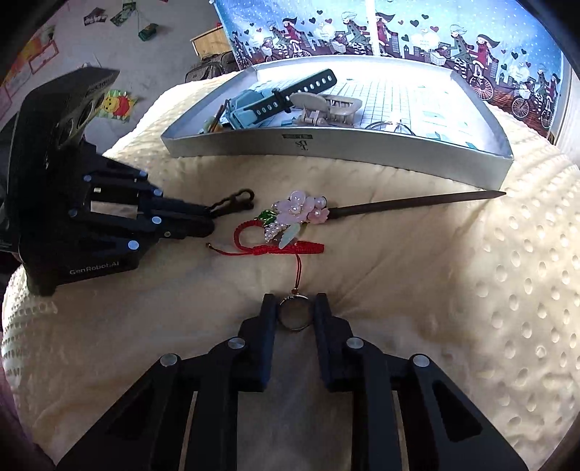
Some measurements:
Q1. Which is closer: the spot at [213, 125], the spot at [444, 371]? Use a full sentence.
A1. Of the spot at [213, 125] and the spot at [444, 371], the lower depth value goes to the spot at [444, 371].

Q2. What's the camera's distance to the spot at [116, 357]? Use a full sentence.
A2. Seen from the camera, the spot at [116, 357] lies at a depth of 10.1 centimetres.

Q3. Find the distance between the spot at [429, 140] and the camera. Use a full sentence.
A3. From the lens, the spot at [429, 140] is about 11.0 centimetres away.

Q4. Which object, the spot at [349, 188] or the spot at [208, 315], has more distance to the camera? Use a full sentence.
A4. Between the spot at [349, 188] and the spot at [208, 315], the object deeper in the scene is the spot at [349, 188].

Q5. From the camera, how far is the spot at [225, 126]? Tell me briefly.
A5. The scene depth at the spot at [225, 126] is 22.5 centimetres.

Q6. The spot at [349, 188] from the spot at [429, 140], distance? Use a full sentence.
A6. In the real scene, the spot at [349, 188] and the spot at [429, 140] are separated by 6.5 centimetres, point to point.

